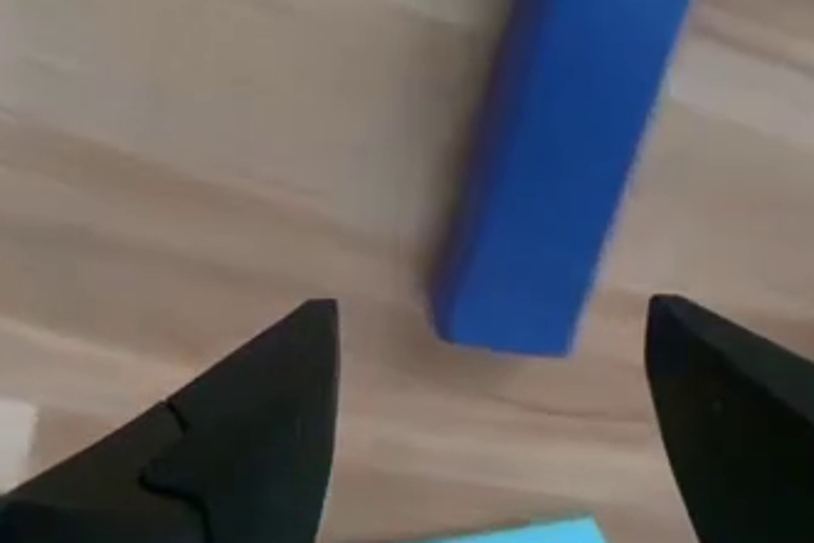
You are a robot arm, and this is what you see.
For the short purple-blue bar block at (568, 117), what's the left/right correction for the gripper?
Right: 1.3 cm
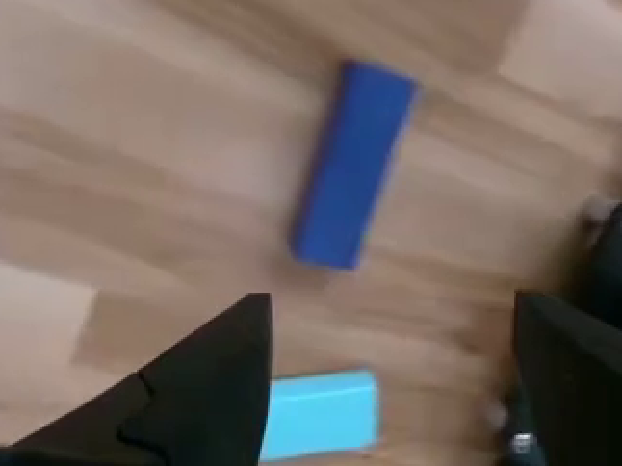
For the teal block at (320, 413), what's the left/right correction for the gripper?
Left: 1.9 cm
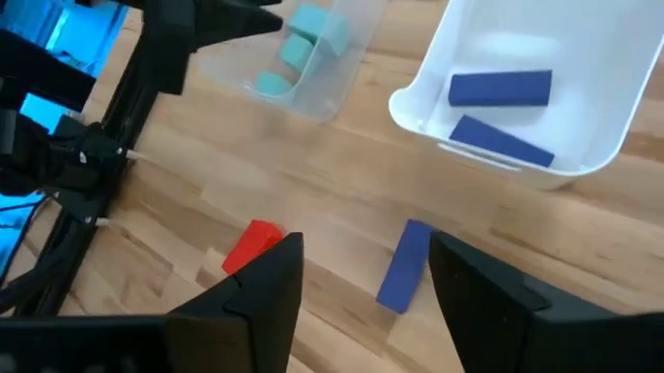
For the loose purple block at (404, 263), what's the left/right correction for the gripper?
Right: 4.4 cm
